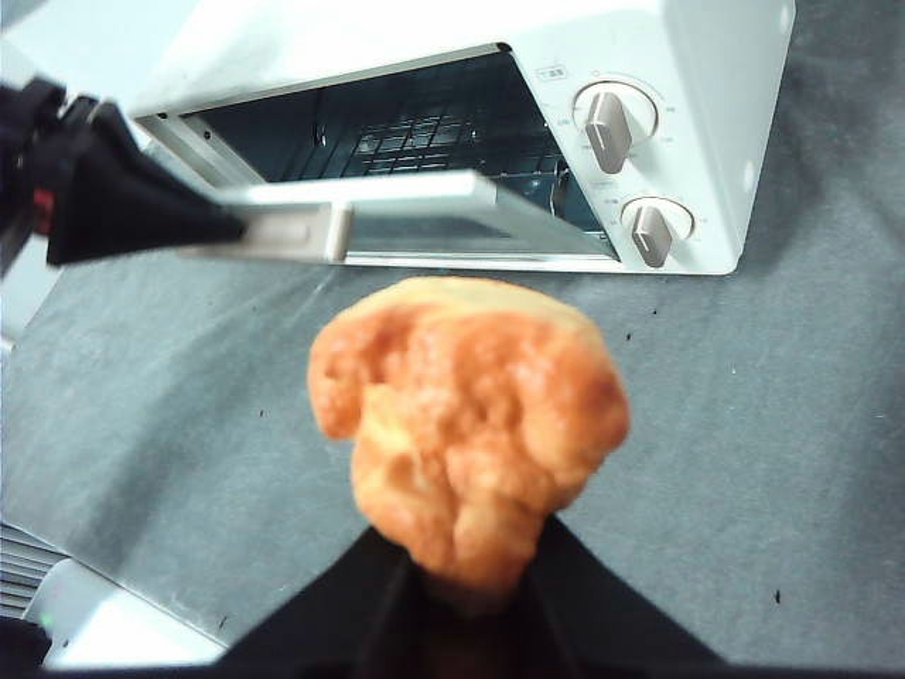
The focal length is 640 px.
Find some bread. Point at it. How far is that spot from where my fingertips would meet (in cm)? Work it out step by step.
Where the fingertips would meet: pixel (468, 490), depth ≈ 12.3 cm
Bread: pixel (475, 392), depth ≈ 8.4 cm
Forward = object depth - fingertip depth = 8.4 - 12.3 = -3.9 cm
Right of the fingertips ≈ 0.1 cm
Down from the fingertips ≈ -2.2 cm
Straight-line distance = sqrt(forward^2 + right^2 + down^2) = sqrt((-3.9)^2 + 0.1^2 + (-2.2)^2) = 4.5 cm
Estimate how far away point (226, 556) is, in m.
0.466
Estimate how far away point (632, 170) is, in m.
0.299
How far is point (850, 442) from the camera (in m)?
0.310
